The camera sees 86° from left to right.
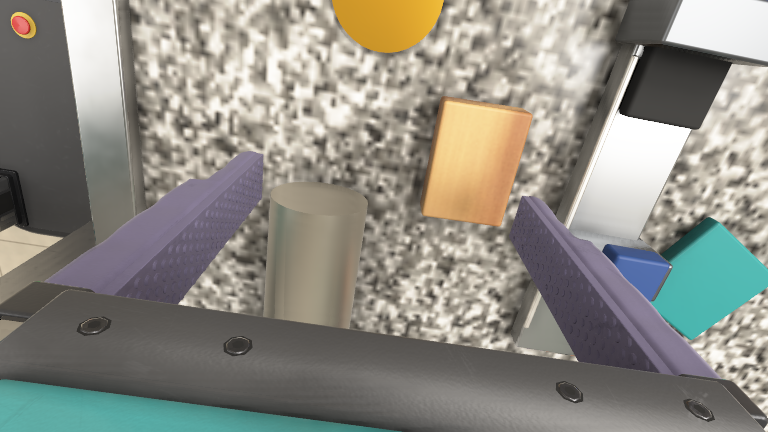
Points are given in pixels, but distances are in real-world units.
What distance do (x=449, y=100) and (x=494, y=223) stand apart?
3.14 inches

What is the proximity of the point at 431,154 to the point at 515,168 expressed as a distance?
0.161 feet

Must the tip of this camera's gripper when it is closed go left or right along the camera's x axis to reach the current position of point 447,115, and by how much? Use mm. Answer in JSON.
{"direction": "right", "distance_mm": 31}

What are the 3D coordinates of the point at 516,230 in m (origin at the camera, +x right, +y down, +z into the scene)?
(0.066, 0.007, 0.205)

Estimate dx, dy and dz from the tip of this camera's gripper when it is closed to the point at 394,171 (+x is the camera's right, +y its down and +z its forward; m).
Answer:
(0.003, -0.018, 0.052)

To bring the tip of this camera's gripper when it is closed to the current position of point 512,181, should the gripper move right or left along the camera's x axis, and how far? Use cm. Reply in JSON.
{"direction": "right", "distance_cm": 7.2}

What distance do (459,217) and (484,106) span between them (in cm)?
6.7

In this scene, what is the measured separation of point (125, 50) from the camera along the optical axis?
230 millimetres

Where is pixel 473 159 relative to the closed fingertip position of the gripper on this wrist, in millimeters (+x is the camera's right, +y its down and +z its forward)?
(48, -23, 27)

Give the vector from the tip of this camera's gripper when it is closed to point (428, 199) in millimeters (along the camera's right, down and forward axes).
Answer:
(23, 0, 38)

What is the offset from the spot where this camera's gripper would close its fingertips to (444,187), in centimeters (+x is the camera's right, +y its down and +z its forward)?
(3.2, -0.7, 3.5)

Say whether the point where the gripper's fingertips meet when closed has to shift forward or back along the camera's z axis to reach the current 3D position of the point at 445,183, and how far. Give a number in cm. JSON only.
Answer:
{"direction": "forward", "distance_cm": 3.4}

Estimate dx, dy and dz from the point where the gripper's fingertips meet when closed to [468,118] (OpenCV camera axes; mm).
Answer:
(43, -44, 18)

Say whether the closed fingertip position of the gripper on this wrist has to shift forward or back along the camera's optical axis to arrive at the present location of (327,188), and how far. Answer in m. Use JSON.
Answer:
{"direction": "forward", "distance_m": 0.047}

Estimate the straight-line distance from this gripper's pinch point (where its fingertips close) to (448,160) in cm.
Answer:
4.9

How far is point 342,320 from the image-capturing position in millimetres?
251

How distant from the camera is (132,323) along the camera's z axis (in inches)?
2.79

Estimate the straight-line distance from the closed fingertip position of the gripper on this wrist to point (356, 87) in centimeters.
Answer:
7.5

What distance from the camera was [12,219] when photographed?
0.958m

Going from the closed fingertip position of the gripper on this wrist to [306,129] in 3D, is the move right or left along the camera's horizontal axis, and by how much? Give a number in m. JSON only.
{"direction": "left", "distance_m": 0.051}
